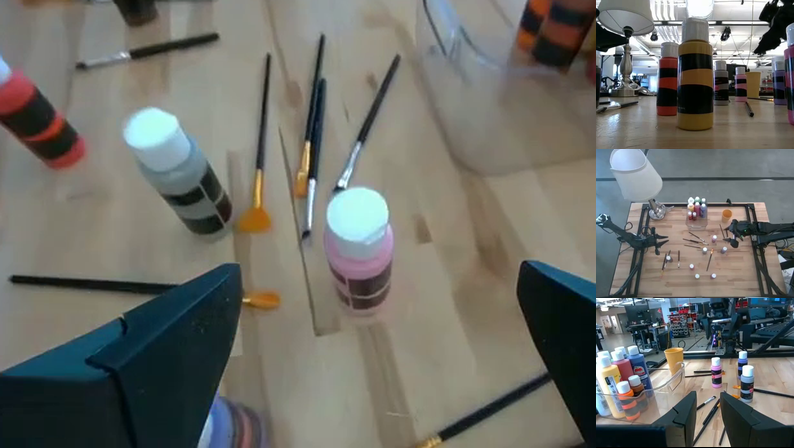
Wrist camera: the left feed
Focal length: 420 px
**Question:** Could you tell me how far to the left or right the pink bottle seen at (x=359, y=247) is from the fingers (millimeters)? Tell me briefly.
**Answer:** 7 mm left.

**Question:** how far do the fingers have to go forward to get to the pink bottle seen at (x=359, y=247)
Report lengths in millimeters. Tell me briefly.
**Answer:** 66 mm.

